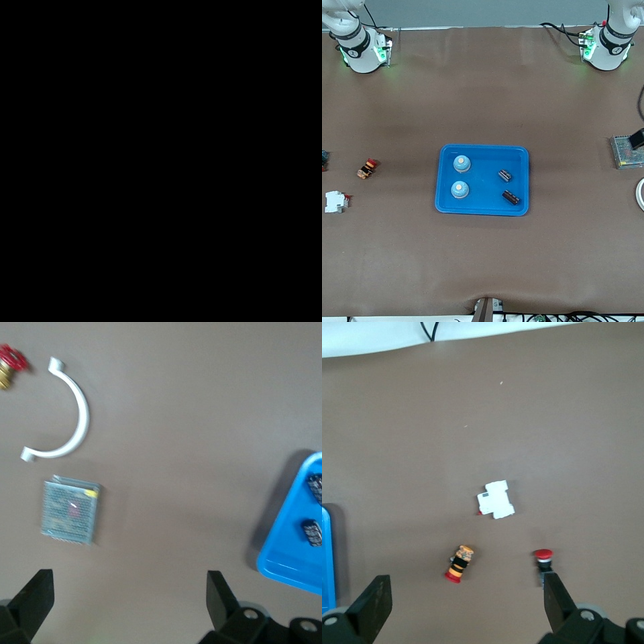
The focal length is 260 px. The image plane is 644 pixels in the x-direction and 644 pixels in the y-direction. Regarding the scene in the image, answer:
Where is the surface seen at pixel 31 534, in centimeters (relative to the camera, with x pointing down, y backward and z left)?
(11.2, -54.8, 28.2)

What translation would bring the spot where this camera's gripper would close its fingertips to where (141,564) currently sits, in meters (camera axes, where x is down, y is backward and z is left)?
(0.112, -0.396, 0.022)

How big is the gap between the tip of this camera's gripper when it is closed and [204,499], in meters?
0.38

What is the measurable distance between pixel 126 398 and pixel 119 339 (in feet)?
0.34

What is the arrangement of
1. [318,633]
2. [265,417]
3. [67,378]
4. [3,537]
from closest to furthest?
[318,633] < [67,378] < [265,417] < [3,537]

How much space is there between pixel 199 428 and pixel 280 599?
0.41m

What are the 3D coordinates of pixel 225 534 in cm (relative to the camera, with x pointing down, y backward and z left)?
(10.6, -54.2, -13.1)

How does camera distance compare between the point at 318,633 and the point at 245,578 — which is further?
the point at 245,578

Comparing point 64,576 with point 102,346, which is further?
point 64,576

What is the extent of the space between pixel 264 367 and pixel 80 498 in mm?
412

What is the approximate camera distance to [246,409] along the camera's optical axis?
0.49m

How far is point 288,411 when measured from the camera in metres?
0.49

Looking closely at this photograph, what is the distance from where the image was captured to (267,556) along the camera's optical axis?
55.0cm

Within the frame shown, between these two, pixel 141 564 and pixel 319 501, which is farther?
pixel 141 564

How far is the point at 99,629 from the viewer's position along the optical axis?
1.959ft

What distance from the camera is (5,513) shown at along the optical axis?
539 millimetres

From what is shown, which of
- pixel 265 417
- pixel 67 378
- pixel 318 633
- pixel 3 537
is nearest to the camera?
pixel 318 633

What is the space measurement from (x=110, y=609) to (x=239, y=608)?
551 millimetres

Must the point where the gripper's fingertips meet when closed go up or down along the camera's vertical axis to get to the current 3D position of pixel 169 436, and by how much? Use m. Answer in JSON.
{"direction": "up", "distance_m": 0.153}

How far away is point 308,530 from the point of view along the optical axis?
1.671ft

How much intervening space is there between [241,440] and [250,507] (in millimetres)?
135

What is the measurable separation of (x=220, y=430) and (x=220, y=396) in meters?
0.06

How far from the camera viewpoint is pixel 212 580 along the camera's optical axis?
0.14 meters

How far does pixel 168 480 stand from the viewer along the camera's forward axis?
1.703 ft

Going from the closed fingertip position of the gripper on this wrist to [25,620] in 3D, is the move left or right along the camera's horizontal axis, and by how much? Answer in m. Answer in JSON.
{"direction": "left", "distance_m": 0.042}

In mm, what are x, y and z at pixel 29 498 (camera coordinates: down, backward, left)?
(32, -530, 278)

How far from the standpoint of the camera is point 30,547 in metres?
0.56
